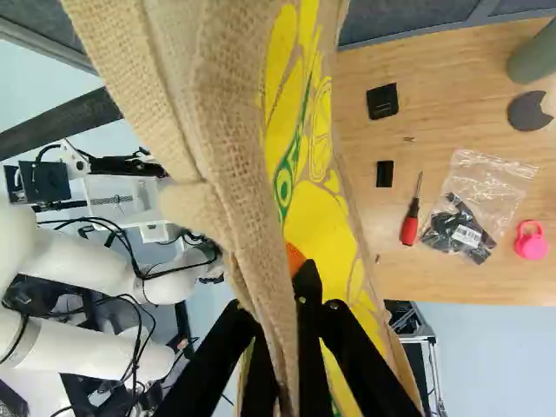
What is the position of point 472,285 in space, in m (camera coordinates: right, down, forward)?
(0.449, 0.161, 0.490)

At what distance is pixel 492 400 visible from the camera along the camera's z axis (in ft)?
3.73

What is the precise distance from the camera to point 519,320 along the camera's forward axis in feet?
3.42

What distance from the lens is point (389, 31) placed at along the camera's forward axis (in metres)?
0.47

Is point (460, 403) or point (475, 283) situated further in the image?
point (460, 403)

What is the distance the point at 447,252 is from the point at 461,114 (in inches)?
12.32

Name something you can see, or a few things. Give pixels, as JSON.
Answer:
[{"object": "burlap cloth", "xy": [234, 130]}]

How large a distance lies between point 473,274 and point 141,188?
3.632ft

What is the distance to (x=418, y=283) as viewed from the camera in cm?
52.1

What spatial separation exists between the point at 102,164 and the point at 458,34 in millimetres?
716

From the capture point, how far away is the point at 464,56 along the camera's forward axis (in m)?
0.42

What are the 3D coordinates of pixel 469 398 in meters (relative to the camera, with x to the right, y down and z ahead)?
(1.086, 1.061, 1.167)

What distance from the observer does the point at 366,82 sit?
0.48 metres

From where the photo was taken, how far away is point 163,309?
171.0 centimetres

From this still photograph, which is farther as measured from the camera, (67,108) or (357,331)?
(67,108)

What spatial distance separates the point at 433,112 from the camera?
1.481 ft

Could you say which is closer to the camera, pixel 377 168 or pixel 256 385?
pixel 256 385

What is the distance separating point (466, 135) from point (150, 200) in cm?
101.5
